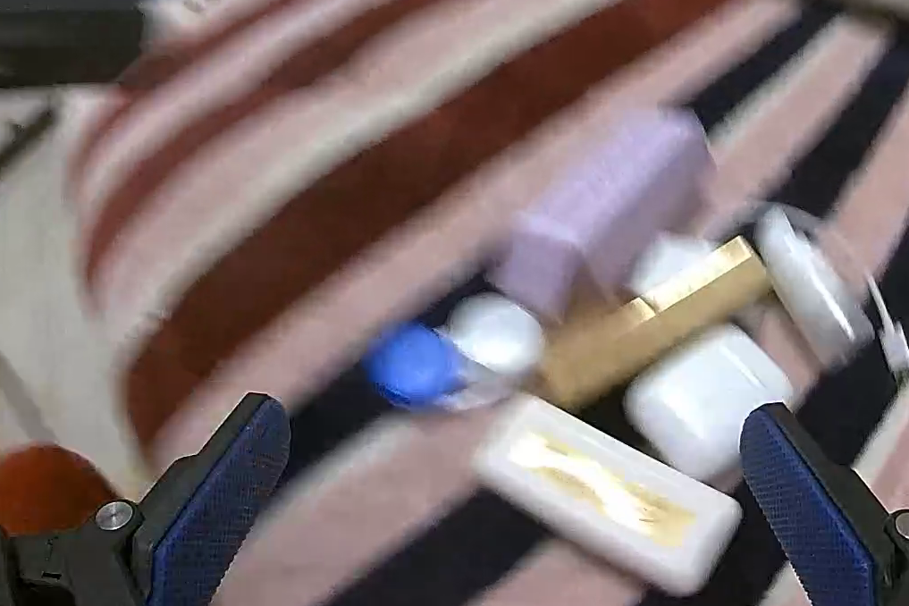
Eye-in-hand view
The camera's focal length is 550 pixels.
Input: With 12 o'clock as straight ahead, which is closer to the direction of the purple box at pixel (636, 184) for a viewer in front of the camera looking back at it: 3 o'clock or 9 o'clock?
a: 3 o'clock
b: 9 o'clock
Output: b
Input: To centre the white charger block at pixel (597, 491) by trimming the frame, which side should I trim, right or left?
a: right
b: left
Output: b
